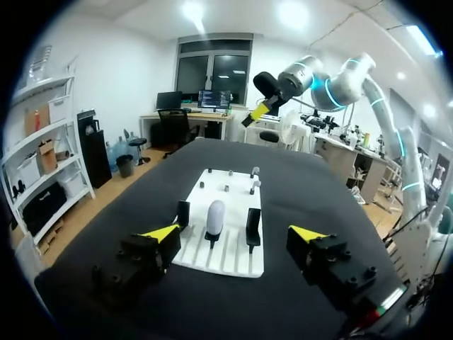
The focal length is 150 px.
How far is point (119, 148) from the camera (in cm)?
172.0
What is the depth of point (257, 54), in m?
2.159
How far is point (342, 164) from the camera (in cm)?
127.8
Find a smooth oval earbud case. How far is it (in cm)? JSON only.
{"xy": [214, 217], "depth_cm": 20.3}
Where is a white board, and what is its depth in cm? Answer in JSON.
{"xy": [228, 249], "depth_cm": 20.4}
